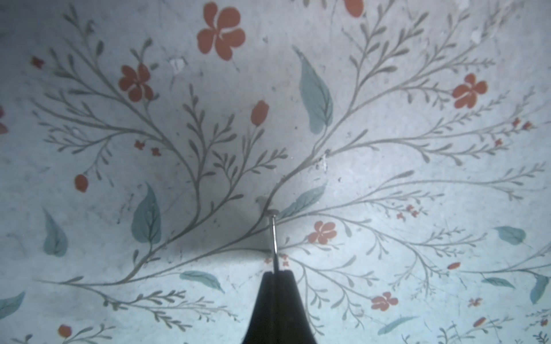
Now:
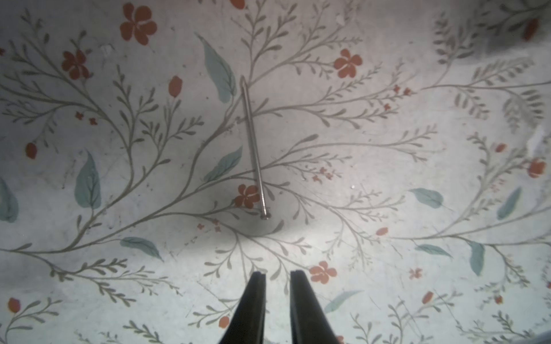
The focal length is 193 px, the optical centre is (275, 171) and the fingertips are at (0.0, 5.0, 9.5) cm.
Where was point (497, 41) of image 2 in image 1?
out of view
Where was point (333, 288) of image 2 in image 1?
[391, 314]
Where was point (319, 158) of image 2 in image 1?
[409, 196]
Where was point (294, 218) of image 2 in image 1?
[368, 253]
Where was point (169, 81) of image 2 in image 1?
[253, 106]
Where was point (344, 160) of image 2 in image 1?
[435, 198]
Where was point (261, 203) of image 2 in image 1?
[336, 239]
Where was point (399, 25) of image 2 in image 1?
[543, 46]
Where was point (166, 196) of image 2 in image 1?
[234, 232]
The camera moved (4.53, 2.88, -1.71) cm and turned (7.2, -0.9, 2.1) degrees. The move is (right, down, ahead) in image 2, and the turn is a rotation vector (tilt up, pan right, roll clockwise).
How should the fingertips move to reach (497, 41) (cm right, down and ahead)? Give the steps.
In image 1: out of view, so can't triangulate
Estimated depth ≈ 10.5 cm
Right of the camera ≈ 12.1 cm
Down from the camera ≈ -6.7 cm
Offset = (right, down, depth) - fingertips = (12.1, -6.7, 10.5) - (0.0, 5.0, 9.5) = (12.1, -11.7, 1.0) cm
Between the fingers? no
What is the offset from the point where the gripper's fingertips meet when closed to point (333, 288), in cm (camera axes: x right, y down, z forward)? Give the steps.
In image 1: (391, 314)
Lens distortion: small
Corrected for the turn = (391, 314) rotated by (-7.2, 0.9, -2.1) degrees = (415, 352)
Disparity in x = 415 - 333 = 82 px
Pixels from centre = 415 - 275 = 140 px
Depth = (focal length * move right - pixels from centre * move ahead) / disparity = (193 * 4.53 - 140 * (-1.71)) / 82 = (874.29 - (-239.4)) / 82 = 1113.69 / 82 = 13.6 cm
Right of the camera ≈ 4.1 cm
Down from the camera ≈ 7.7 cm
Offset = (right, down, depth) - fingertips = (4.1, 7.7, 13.6) - (0.0, 5.0, 9.5) = (4.1, 2.7, 4.1) cm
Between the fingers? no
